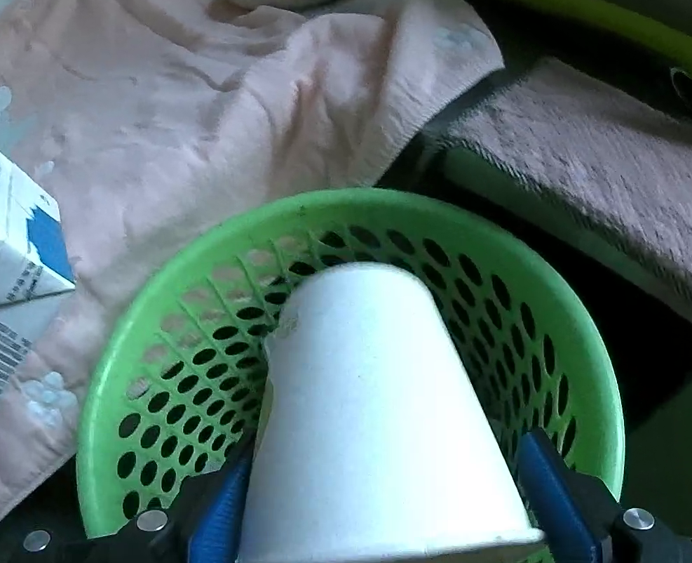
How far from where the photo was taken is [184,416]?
266 millimetres

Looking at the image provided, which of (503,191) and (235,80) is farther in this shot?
(235,80)

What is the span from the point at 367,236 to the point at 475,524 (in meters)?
0.214

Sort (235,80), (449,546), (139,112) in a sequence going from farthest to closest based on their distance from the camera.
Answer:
(139,112), (235,80), (449,546)

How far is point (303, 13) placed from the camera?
1.392 feet

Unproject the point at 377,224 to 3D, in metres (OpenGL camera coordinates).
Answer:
(0.019, 0.035, -0.264)

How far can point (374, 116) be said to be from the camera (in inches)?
10.08

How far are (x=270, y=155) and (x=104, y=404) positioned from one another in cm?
19.6

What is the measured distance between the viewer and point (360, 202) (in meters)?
0.258

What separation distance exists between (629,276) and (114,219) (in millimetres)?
295

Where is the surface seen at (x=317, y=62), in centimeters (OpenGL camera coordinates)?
(-2.4, 16.2, -29.0)

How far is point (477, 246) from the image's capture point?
23.3cm

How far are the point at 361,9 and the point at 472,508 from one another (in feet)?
1.473

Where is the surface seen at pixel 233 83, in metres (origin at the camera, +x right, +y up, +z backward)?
(-0.083, 0.144, -0.282)

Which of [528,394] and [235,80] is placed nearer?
[528,394]

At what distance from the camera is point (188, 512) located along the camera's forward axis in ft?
0.250

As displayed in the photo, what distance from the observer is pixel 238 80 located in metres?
0.275

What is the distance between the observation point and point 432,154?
0.805 ft

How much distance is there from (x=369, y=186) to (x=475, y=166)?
2.71 inches

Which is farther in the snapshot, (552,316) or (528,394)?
(528,394)

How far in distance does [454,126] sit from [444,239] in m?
0.068

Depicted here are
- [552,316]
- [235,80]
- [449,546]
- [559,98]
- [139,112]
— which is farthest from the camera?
[139,112]

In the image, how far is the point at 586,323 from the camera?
182mm
